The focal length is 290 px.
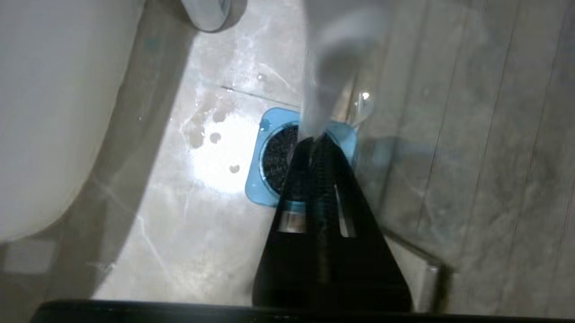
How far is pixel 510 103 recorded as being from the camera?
1.563 ft

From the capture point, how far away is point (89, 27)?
13.83 inches

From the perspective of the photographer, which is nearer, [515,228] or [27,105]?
[27,105]

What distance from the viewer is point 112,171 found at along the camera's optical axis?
1.478 ft

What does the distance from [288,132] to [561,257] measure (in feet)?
1.73

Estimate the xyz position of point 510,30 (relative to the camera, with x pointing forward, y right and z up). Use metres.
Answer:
(0.481, 0.375, 0.220)

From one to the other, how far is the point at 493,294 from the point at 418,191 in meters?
0.21

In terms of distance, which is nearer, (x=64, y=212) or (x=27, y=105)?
(x=27, y=105)

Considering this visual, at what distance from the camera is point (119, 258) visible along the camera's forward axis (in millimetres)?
449

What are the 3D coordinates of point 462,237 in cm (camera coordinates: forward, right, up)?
(46.8, 28.5, -12.5)

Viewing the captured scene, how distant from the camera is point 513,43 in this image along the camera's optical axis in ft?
1.57

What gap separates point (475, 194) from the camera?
1.543 feet

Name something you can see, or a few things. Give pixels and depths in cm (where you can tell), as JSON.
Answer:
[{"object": "blue holder", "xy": [269, 157], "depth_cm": 29.3}, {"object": "brush handle", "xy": [328, 67]}]

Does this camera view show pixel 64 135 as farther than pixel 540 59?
No

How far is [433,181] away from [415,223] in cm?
7.4

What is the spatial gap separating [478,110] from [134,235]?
0.59 m

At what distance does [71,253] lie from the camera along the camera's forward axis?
0.45m

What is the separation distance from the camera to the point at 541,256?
0.47 meters
